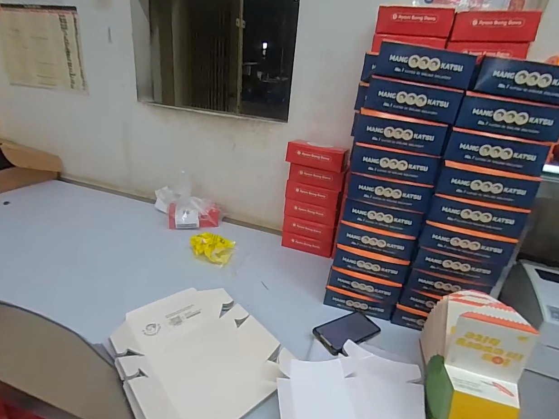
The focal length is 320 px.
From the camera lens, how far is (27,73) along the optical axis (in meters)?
1.385

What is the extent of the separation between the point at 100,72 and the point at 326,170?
105.5 cm

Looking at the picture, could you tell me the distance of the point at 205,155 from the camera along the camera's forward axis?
3.913 feet

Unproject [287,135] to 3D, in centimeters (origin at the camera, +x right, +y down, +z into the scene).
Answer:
(3.0, -26.2, 110.7)

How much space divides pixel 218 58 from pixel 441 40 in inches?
88.14

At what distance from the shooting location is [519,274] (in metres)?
0.752

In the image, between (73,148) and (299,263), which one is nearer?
(299,263)

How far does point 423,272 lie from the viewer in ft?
2.390

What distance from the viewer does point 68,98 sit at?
1.447 metres

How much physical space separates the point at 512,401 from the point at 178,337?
24.49 inches

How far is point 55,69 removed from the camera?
1.399 meters

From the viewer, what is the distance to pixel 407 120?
629 millimetres

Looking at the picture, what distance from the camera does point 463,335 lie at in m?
0.506

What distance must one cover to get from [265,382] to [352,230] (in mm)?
373

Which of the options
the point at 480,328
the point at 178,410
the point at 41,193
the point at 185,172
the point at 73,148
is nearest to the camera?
the point at 480,328

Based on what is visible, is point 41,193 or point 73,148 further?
point 73,148

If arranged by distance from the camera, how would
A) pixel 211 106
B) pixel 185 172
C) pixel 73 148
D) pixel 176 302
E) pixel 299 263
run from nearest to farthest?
pixel 176 302 < pixel 299 263 < pixel 185 172 < pixel 73 148 < pixel 211 106

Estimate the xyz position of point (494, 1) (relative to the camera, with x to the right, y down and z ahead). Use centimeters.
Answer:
(56.6, -54.9, 80.6)

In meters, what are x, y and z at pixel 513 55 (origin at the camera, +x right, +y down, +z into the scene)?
(0.562, -0.371, 0.737)

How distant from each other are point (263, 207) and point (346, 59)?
0.599 m

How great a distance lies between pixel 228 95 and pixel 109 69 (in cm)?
144.7

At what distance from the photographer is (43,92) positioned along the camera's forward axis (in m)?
1.453

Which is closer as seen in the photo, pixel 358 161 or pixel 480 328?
pixel 480 328
